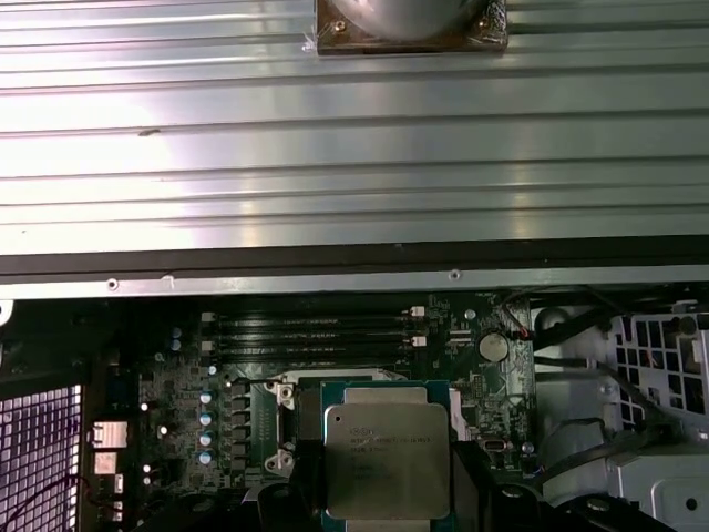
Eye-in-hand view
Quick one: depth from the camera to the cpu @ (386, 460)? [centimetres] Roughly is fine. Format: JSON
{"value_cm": 15}

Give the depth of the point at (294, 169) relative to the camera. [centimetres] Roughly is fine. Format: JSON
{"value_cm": 36}

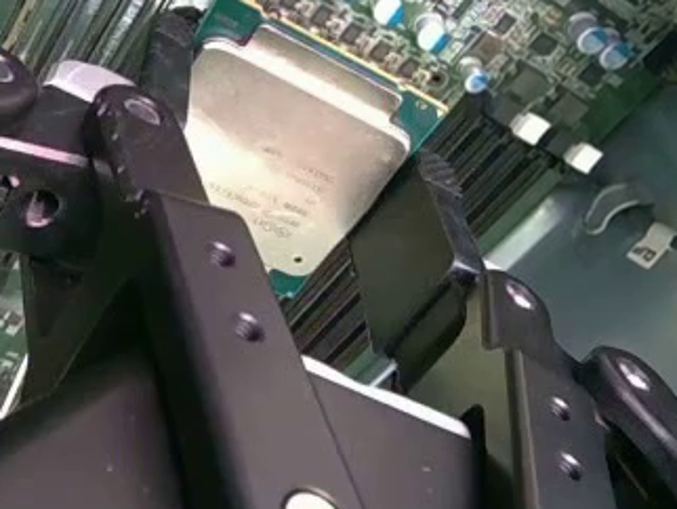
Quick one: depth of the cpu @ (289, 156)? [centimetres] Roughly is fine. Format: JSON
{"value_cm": 15}

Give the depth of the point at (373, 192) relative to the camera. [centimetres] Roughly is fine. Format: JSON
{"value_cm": 16}

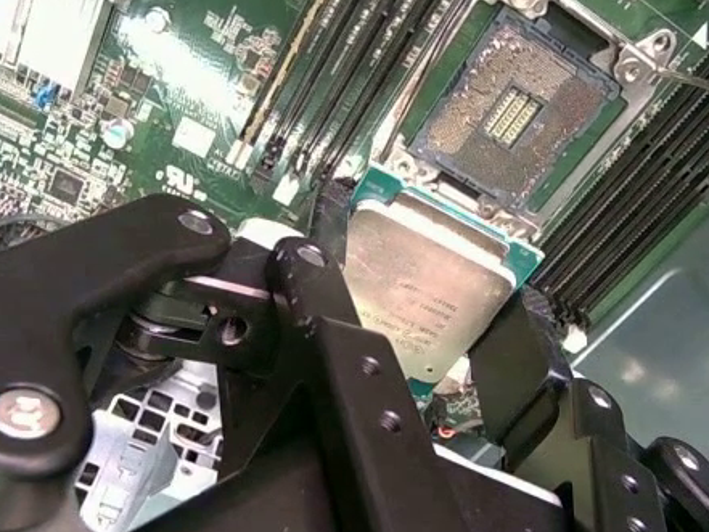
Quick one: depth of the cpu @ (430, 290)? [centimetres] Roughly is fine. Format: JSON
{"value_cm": 15}

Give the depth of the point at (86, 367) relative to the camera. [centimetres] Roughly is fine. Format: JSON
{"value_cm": 9}

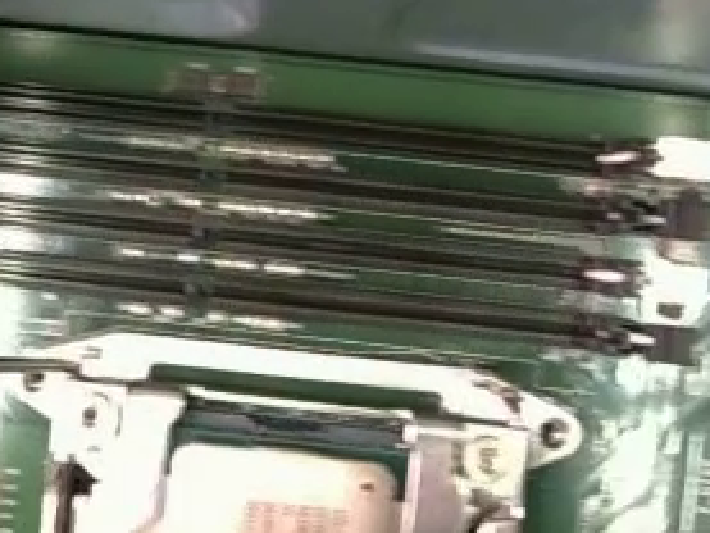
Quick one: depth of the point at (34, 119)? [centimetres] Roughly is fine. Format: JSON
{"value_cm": 18}

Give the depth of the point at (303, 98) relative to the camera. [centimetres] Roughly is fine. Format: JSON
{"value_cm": 18}

